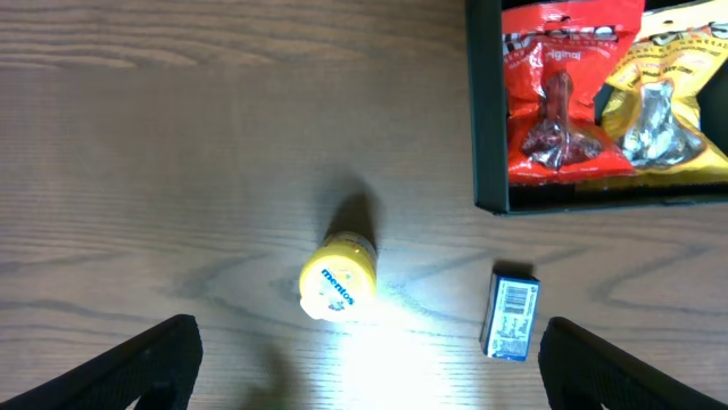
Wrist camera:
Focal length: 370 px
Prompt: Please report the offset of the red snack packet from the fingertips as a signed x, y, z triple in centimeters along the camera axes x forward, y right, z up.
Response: 18.7, 15.5, 16.2

